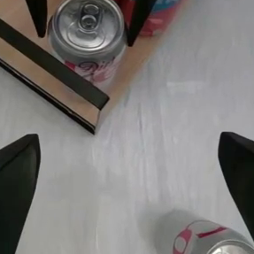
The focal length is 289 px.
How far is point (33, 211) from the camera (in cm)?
34.0
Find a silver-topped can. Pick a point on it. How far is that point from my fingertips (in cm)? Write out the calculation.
Where the fingertips would meet: at (129, 153), depth ≈ 10.9 cm
Silver-topped can: at (87, 33), depth ≈ 22.3 cm
Forward = object depth − fingertip depth = 22.3 − 10.9 = 11.4 cm
Right of the fingertips ≈ -2.1 cm
Down from the fingertips ≈ -7.3 cm
Straight-line distance = √(forward² + right² + down²) = √(11.4² + (-2.1)² + (-7.3)²) = 13.7 cm
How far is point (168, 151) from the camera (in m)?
0.367
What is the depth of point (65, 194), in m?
0.347
